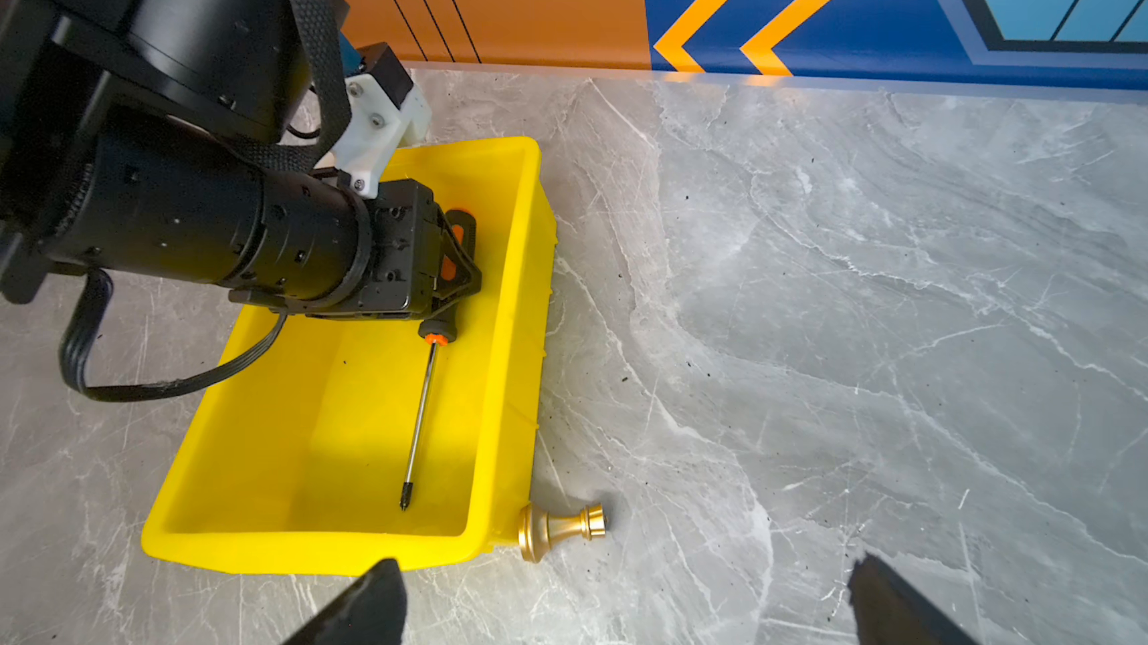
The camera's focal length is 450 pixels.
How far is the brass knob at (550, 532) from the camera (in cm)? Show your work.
Actual size ≈ 4.6 cm
Edge pixels: (519, 532), (605, 534)
Apparent size = √((605 − 519)² + (534 − 532)²) = 86 px
Depth = focal length × actual size / apparent size = 450 × 4.6 / 86 = 24.1 cm
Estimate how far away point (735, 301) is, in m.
0.31
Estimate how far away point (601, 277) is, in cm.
33.6
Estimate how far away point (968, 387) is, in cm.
26.2
